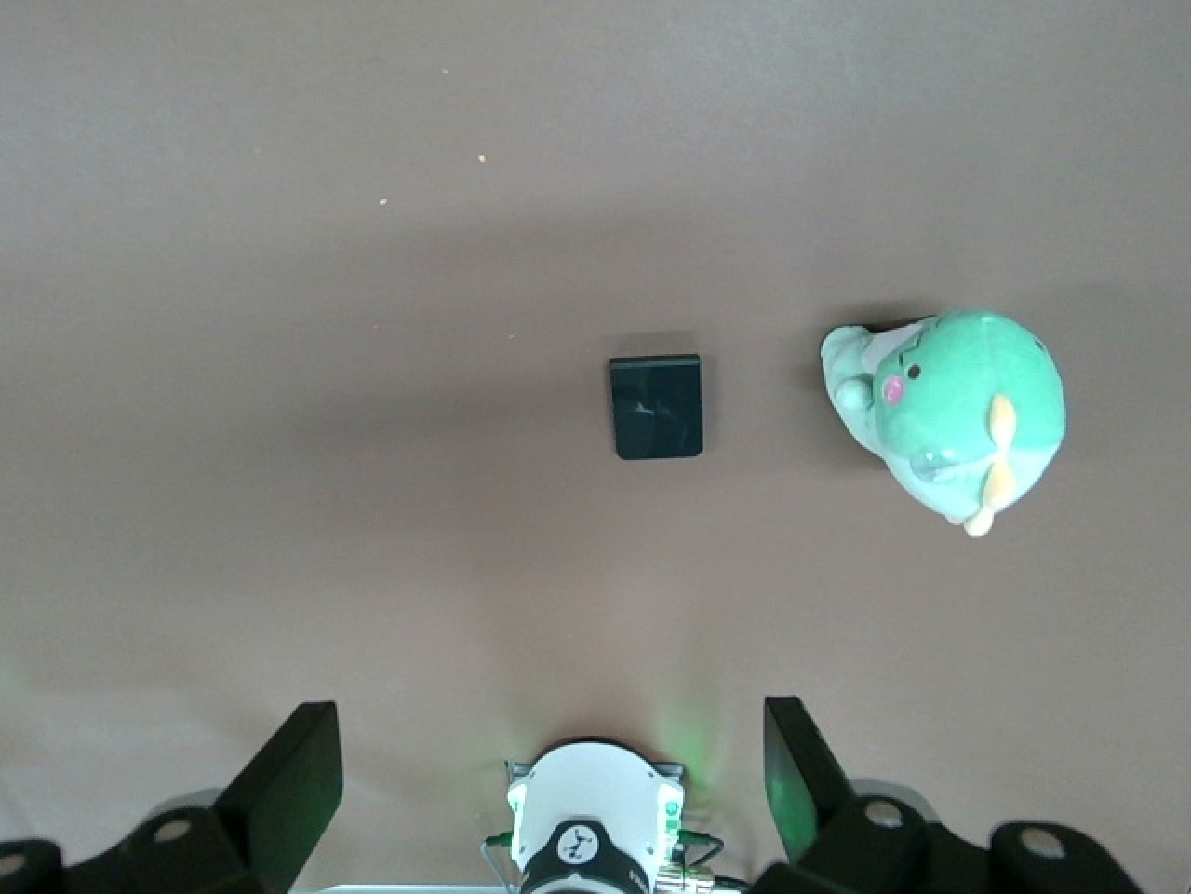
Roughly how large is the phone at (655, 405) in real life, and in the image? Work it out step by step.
Real span ~ 8.5 cm
Edges: (653, 356), (659, 458)
Apparent span = sqrt((659 - 653)**2 + (458 - 356)**2) = 102 px
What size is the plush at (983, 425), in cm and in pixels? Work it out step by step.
Real span ~ 13.8 cm
Edges: (888, 330), (1038, 480)
Apparent span = sqrt((1038 - 888)**2 + (480 - 330)**2) = 212 px
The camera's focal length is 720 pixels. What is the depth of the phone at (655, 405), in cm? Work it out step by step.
Depth = focal length * real span / apparent span = 720 * 8.5 / 102 = 60.0 cm
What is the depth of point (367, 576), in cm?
68.9
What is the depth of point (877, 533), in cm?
62.0
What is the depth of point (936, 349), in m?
0.403
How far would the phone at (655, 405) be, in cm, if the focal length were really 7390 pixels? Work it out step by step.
Depth = focal length * real span / apparent span = 7390 * 8.5 / 102 = 615.8 cm
